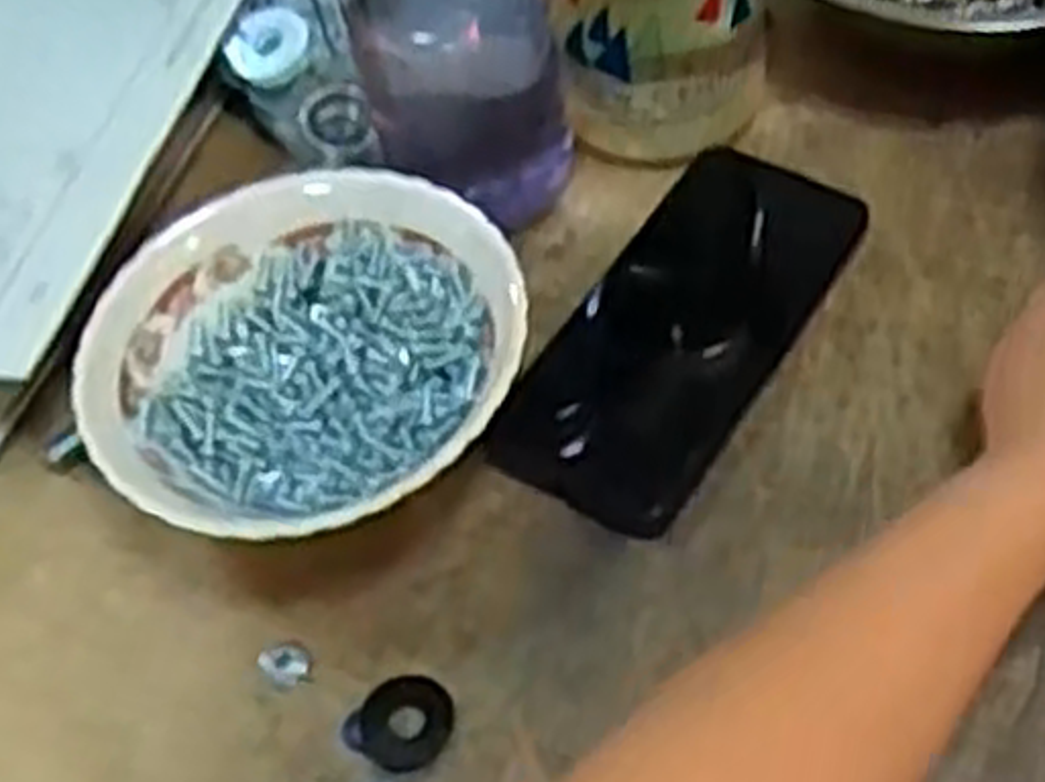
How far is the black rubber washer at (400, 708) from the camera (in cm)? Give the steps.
Edges: (354, 724), (455, 724)
Physical size ≈ 3.2 cm
Apparent size = 455 − 354 = 101 px
Focal length ≈ 1480 px
Depth = focal length × physical size ÷ apparent size = 1480 × 3.2 ÷ 101 = 46.9 cm
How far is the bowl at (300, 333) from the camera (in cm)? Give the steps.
Edges: (73, 356), (524, 356)
Physical size ≈ 15.9 cm
Apparent size = 524 − 73 = 451 px
Depth = focal length × physical size ÷ apparent size = 1480 × 15.9 ÷ 451 = 52.2 cm
